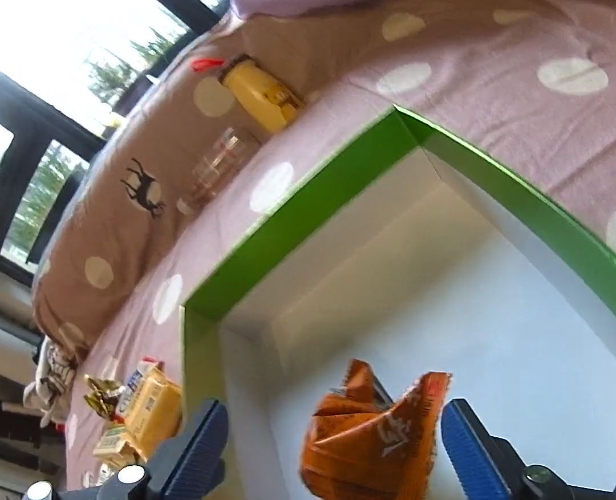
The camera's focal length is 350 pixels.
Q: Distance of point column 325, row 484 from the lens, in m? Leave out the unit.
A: 0.111
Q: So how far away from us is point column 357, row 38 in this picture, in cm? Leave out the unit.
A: 48.3
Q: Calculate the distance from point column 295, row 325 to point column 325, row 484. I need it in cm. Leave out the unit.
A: 15.5
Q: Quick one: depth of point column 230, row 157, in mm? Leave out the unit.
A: 532
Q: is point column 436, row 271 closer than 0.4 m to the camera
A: Yes
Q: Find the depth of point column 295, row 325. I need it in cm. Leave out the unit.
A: 26.2
